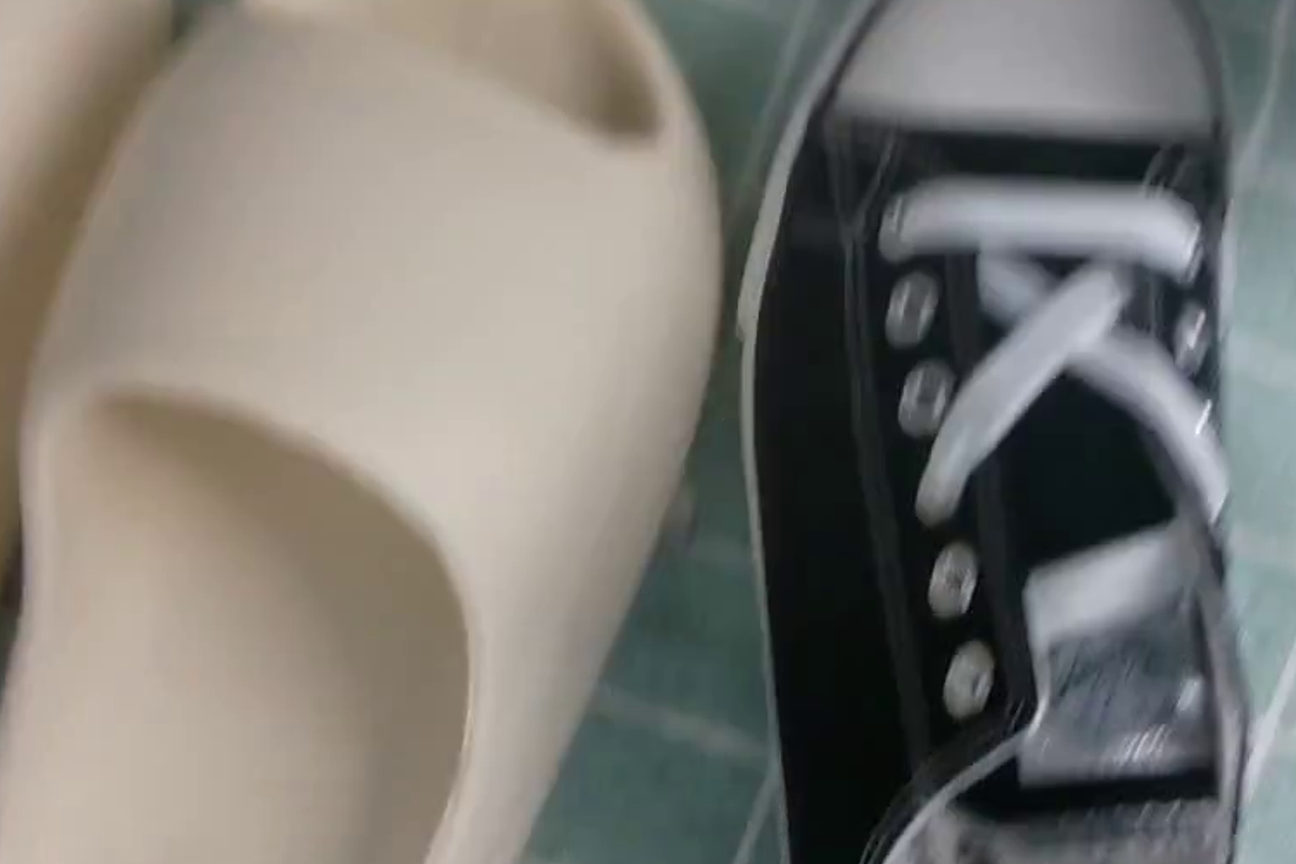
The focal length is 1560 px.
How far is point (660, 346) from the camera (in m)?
0.303
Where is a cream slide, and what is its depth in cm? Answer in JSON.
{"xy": [379, 343], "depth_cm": 25.2}
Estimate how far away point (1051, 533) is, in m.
0.251
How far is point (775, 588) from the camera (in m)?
0.276
